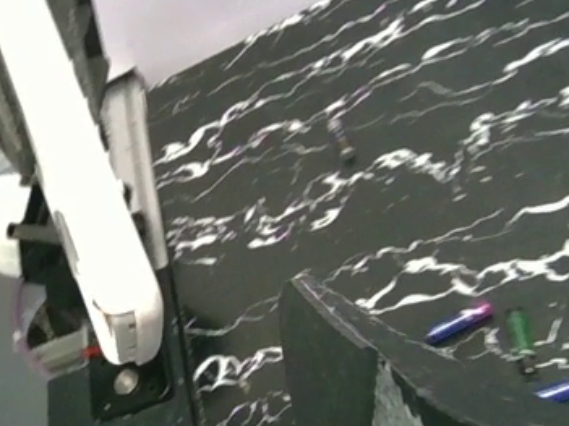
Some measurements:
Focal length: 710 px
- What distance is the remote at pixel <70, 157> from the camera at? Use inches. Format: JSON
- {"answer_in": 6.7}
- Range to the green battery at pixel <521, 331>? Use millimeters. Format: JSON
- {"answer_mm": 476}
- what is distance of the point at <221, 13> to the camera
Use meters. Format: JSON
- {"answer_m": 0.771}
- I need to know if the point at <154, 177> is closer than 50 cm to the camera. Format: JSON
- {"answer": false}
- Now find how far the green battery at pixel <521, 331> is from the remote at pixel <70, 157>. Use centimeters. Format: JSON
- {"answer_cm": 37.5}
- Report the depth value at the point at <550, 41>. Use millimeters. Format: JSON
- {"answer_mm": 624}
